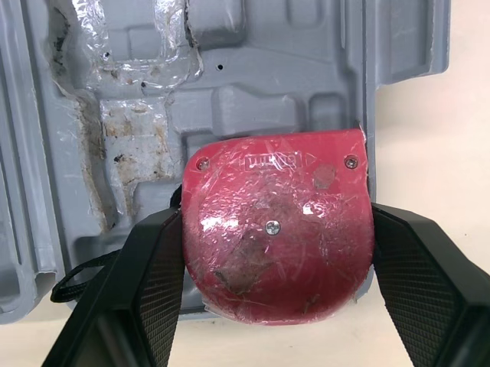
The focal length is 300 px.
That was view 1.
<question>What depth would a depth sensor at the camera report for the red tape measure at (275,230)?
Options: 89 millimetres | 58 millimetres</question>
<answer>89 millimetres</answer>
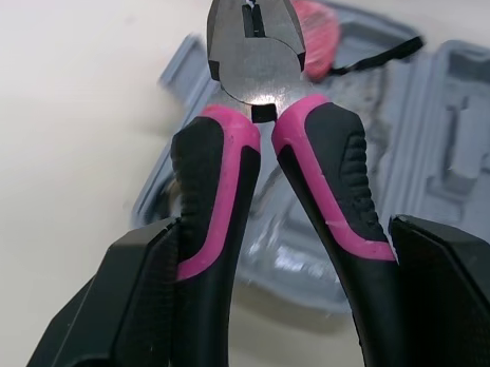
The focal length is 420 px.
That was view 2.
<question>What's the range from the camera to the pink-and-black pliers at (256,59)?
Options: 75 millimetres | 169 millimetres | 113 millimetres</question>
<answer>113 millimetres</answer>
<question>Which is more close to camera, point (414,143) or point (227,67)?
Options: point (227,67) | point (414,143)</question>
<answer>point (227,67)</answer>
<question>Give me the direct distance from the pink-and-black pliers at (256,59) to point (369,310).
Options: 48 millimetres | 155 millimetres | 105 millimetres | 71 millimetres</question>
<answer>71 millimetres</answer>
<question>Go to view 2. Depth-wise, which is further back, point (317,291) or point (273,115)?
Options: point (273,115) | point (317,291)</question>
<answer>point (317,291)</answer>
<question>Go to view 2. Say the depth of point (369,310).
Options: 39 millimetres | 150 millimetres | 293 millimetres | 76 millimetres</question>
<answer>76 millimetres</answer>
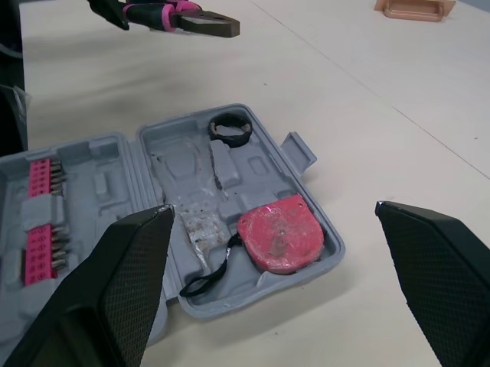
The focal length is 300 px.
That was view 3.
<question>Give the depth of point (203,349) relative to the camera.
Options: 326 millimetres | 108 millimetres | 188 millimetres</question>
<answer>188 millimetres</answer>
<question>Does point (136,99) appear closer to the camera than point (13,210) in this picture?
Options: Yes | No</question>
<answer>No</answer>
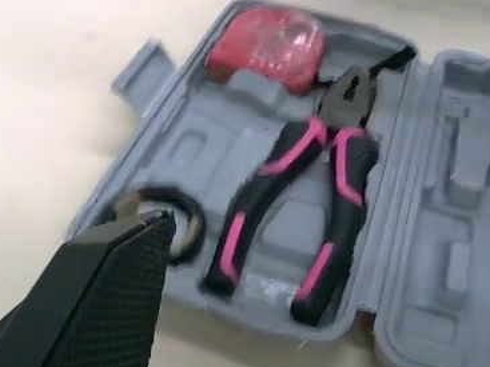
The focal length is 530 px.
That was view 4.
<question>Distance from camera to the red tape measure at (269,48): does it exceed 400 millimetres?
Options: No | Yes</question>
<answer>No</answer>
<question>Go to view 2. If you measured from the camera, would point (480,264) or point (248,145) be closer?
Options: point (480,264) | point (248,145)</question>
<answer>point (480,264)</answer>
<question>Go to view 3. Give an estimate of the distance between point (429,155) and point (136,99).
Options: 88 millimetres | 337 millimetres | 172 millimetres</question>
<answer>337 millimetres</answer>
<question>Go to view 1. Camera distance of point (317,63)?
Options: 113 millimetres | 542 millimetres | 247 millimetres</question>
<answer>113 millimetres</answer>
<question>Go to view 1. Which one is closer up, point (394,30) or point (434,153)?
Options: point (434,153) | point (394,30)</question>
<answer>point (394,30)</answer>
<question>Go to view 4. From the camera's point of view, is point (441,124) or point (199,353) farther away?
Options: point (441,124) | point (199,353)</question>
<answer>point (441,124)</answer>
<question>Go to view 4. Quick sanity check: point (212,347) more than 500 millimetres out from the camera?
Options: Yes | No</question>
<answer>No</answer>
